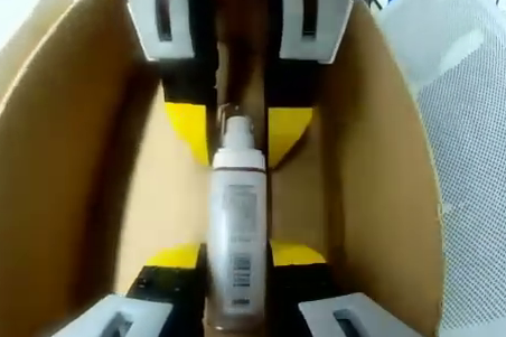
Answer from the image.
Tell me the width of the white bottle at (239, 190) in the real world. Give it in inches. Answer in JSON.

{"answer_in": 1.0}

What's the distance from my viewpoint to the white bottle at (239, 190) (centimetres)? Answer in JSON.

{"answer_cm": 10.9}

